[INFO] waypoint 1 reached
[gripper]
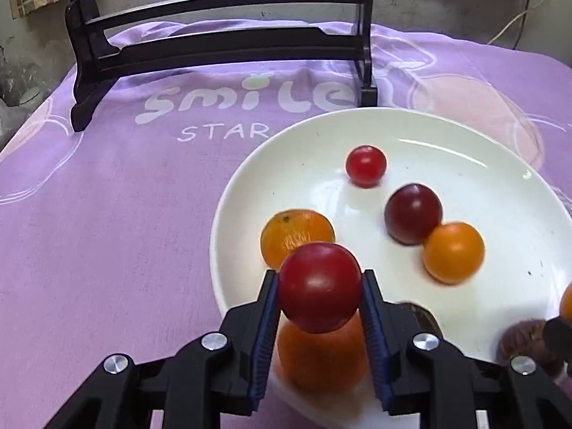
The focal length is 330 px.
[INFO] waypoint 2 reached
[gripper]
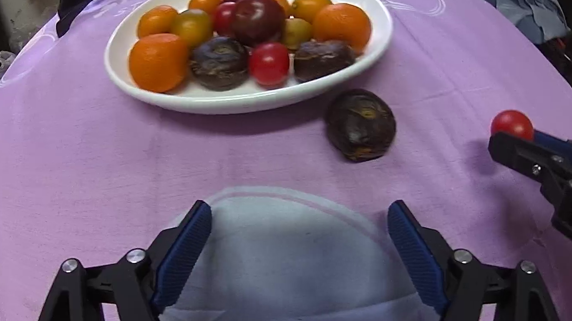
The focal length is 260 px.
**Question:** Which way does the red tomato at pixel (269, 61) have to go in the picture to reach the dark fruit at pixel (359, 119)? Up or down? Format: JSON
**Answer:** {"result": "down"}

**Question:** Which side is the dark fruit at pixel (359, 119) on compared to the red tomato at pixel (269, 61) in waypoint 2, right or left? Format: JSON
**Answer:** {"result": "right"}

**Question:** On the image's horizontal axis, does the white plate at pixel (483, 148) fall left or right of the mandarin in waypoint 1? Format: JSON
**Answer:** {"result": "right"}

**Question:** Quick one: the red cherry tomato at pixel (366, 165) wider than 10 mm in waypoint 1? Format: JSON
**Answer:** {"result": true}

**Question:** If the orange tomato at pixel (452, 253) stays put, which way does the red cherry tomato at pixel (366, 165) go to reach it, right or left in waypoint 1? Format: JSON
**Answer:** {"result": "right"}

